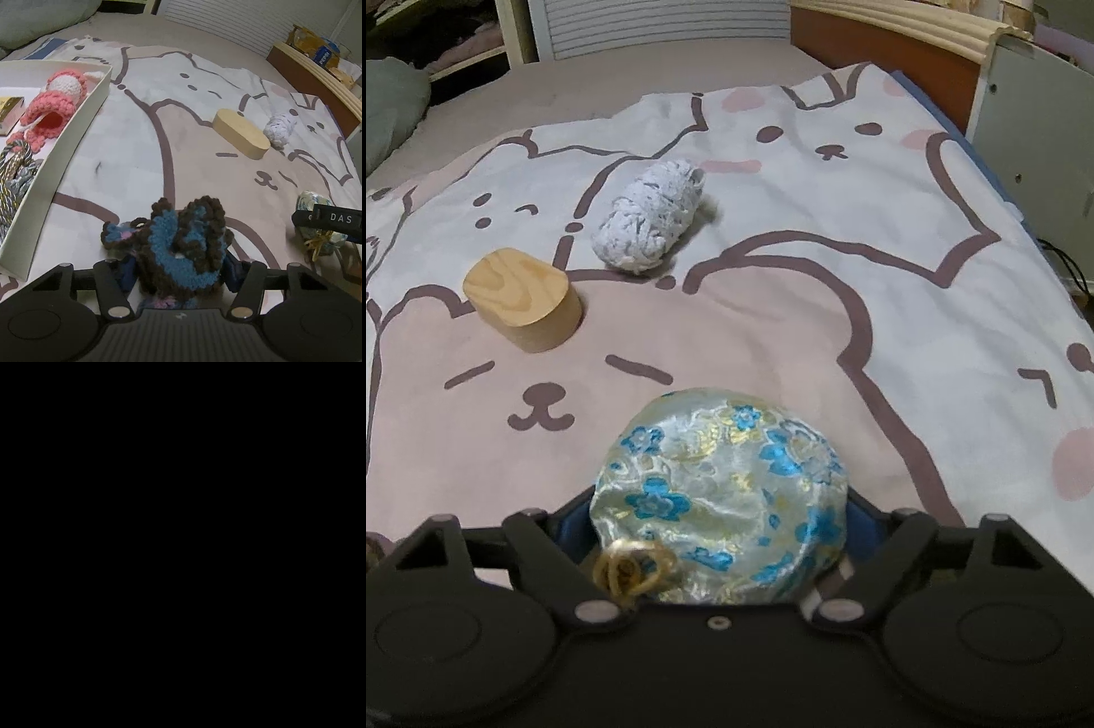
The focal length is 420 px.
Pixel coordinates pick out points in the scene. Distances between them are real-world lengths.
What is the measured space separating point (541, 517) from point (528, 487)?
7.0 cm

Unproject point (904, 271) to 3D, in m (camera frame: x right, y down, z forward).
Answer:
(0.097, -0.053, 0.216)

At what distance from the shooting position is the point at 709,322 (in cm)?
20.2

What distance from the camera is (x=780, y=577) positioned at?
96 millimetres

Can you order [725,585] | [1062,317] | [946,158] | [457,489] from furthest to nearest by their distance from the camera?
[946,158] → [1062,317] → [457,489] → [725,585]

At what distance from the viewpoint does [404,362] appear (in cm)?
20.2

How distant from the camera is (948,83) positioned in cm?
26.5

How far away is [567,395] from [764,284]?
114 millimetres

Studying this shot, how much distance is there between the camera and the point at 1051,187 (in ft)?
0.931

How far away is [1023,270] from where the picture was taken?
0.197 metres

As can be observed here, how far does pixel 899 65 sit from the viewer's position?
1.103 ft

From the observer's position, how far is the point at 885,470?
14.5 centimetres

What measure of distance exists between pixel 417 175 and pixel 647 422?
0.580 meters

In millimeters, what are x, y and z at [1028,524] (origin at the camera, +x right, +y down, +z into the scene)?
(115, 59, 120)

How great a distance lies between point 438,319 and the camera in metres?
0.222

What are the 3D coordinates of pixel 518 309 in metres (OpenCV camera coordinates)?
(-0.108, -0.029, 0.192)

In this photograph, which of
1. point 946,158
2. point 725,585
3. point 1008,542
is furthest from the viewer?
point 946,158

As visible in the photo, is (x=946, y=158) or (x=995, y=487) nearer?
(x=995, y=487)

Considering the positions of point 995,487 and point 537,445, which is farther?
point 537,445

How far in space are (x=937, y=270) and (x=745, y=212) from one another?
4.94 inches

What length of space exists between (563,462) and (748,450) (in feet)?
0.287

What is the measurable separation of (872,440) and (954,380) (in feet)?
0.172

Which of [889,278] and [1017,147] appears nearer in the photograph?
[889,278]
